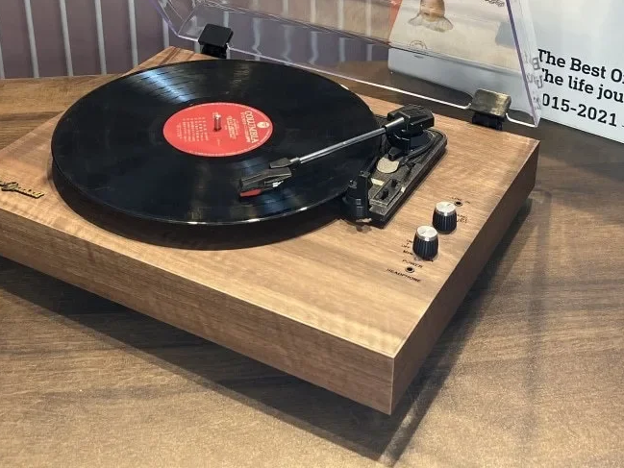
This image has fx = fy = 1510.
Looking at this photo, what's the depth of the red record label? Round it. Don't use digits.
One hundred thirty-seven centimetres.
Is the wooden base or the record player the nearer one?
The wooden base.
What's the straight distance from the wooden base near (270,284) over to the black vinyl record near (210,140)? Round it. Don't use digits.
Nineteen centimetres.
